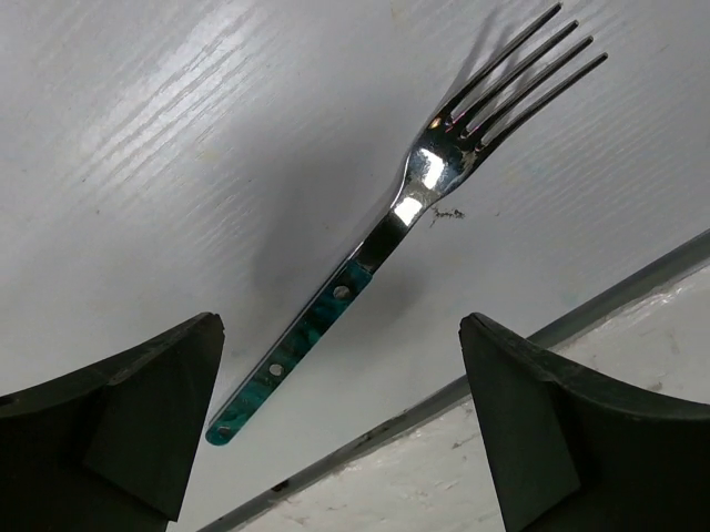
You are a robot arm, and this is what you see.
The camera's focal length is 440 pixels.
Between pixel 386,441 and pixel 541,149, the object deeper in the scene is pixel 386,441.
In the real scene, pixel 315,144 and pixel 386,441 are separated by 14.7 centimetres, point to point.
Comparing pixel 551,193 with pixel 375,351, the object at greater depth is pixel 375,351.
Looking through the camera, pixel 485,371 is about 12.6 centimetres away.
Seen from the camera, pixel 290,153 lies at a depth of 15.0 centimetres.
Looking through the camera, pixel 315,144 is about 14.9 centimetres away.
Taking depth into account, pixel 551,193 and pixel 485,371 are 7.7 centimetres apart.
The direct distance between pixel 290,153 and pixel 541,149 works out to 8.9 centimetres.
